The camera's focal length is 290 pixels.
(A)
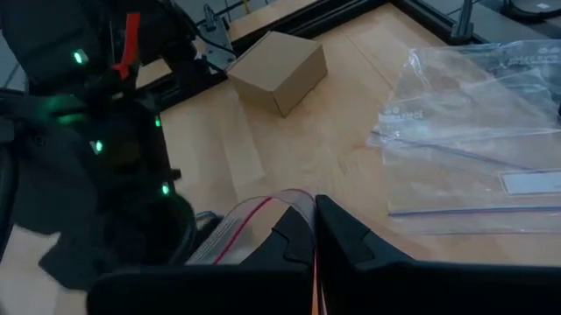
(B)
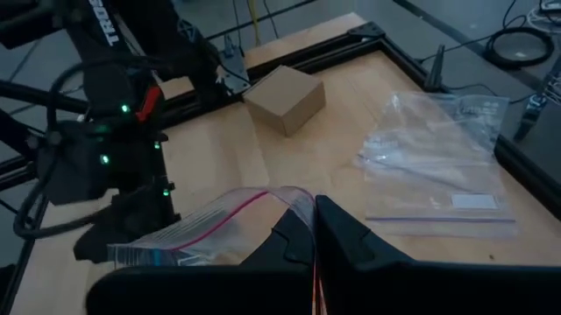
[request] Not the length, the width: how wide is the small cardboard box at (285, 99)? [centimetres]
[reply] 12.5cm
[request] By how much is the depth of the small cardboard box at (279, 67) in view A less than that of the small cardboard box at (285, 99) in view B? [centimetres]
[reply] 9.3cm
